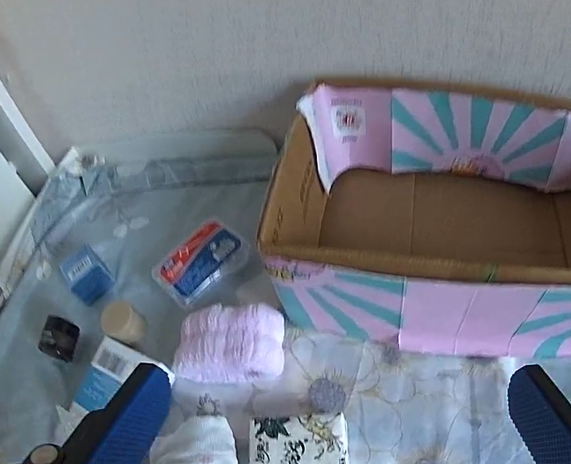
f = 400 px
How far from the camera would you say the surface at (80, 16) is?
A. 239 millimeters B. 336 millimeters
B.
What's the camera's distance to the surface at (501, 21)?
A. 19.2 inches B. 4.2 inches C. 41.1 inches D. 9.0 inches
D.
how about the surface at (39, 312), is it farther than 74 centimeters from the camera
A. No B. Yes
A.
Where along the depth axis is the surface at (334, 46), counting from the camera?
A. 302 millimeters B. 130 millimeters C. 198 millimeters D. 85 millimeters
A.
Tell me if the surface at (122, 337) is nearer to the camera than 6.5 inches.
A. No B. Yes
A.
